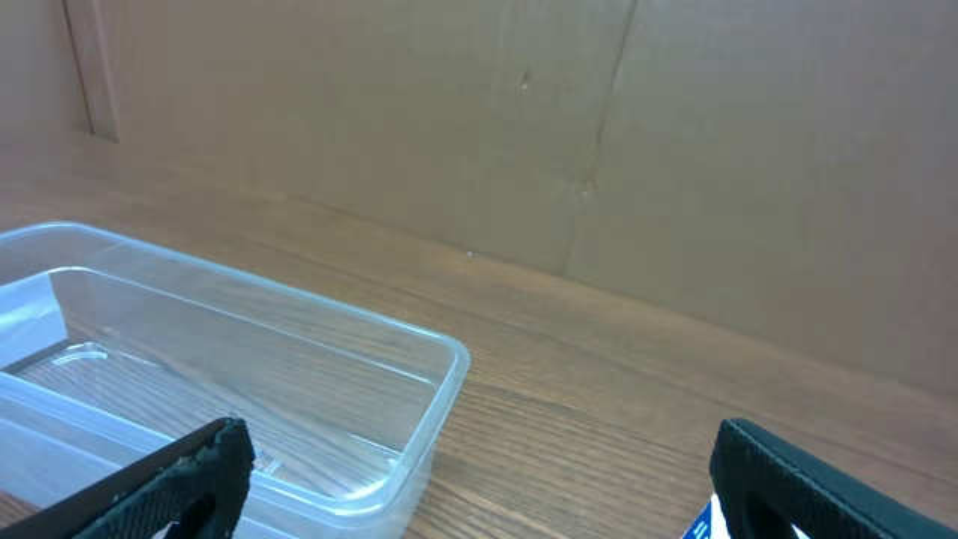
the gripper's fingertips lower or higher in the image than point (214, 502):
higher
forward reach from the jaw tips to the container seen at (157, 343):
0.236 m
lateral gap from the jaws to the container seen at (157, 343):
0.243 m to the left
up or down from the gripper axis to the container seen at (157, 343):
down
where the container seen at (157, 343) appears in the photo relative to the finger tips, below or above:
above
